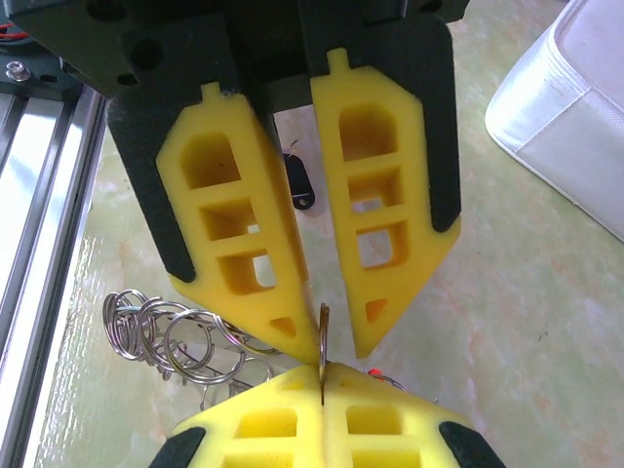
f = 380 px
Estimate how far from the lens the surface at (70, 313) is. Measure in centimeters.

about 21.5 centimeters

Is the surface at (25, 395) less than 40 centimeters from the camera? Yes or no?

yes

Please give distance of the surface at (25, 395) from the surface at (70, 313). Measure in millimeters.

about 44 millimeters

